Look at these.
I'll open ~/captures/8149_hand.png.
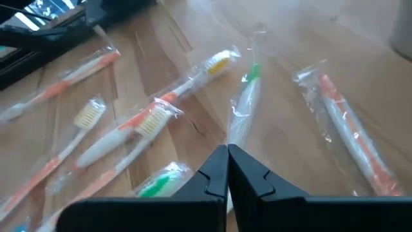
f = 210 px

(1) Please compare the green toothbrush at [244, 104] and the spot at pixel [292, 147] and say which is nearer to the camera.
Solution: The spot at pixel [292, 147].
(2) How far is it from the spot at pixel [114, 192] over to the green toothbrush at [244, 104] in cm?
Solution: 12.6 cm.
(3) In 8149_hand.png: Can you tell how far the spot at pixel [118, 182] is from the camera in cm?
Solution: 17.1 cm.
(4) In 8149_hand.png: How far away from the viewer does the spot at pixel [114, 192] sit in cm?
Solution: 16.6 cm.
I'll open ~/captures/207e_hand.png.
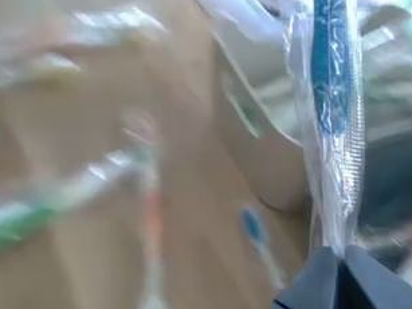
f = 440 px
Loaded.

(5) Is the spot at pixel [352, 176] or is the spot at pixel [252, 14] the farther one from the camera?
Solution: The spot at pixel [252, 14].
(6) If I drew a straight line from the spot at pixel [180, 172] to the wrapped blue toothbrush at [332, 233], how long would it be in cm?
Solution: 23.7 cm.
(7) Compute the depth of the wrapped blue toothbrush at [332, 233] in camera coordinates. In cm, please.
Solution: 9.9 cm.
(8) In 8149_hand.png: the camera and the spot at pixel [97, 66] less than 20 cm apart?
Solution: No.
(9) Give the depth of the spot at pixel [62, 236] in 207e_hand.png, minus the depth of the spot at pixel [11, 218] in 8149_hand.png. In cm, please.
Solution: 10.1 cm.
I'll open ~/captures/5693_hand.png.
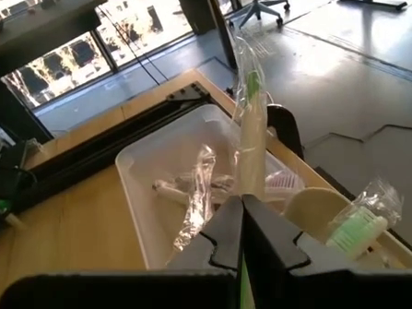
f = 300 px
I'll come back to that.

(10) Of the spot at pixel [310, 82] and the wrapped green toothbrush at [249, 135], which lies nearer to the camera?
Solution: The wrapped green toothbrush at [249, 135].
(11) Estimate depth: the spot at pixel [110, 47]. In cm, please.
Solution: 331.0 cm.
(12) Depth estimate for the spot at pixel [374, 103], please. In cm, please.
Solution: 160.5 cm.
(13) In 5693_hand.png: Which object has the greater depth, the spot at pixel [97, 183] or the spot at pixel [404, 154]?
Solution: The spot at pixel [404, 154].
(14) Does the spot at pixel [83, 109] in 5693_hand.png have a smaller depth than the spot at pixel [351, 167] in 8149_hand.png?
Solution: No.
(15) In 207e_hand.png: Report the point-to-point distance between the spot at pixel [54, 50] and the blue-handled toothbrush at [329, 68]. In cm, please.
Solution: 33.3 cm.
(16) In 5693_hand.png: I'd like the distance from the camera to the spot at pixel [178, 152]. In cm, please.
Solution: 34.3 cm.
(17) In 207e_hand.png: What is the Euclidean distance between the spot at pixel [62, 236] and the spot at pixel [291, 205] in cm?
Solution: 14.9 cm.
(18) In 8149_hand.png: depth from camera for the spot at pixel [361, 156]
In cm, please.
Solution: 12.3 cm.
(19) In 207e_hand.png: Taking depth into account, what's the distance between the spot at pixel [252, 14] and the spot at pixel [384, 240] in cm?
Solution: 21.8 cm.
